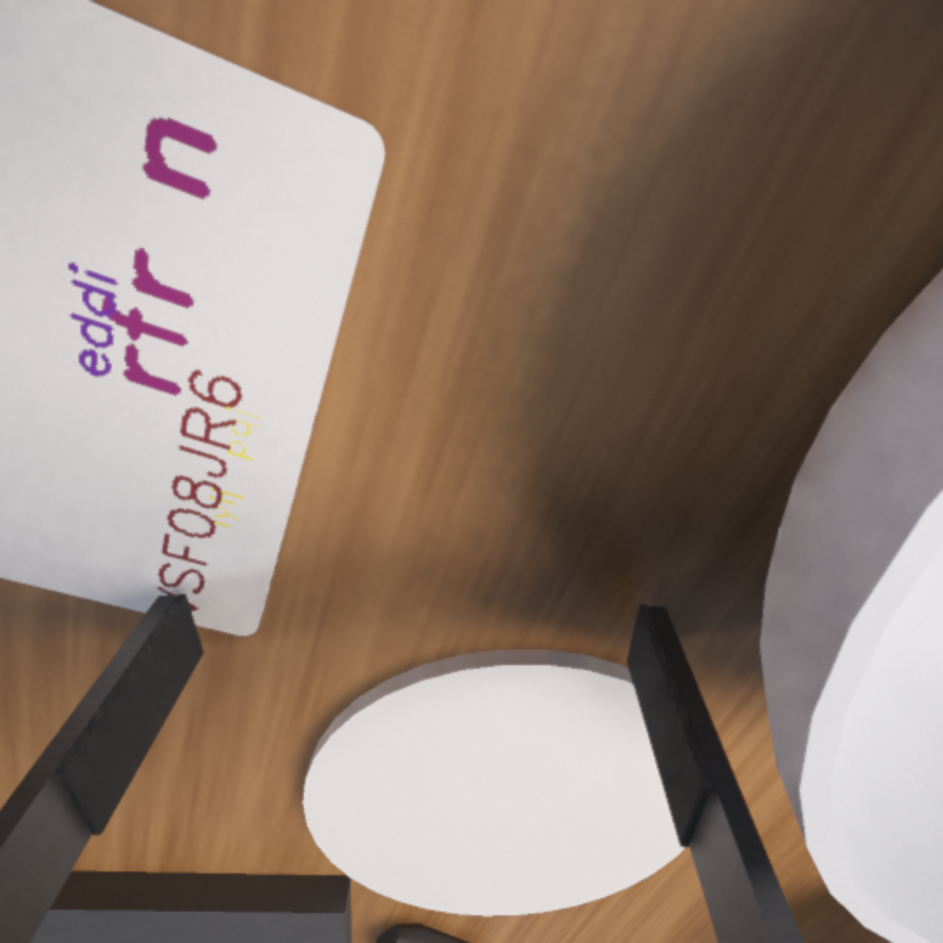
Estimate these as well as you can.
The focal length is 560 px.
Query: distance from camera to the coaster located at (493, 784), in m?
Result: 0.120 m
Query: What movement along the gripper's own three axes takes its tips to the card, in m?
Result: Left 0.037 m, up 0.057 m, forward 0.003 m
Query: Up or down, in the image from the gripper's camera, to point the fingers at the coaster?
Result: Down
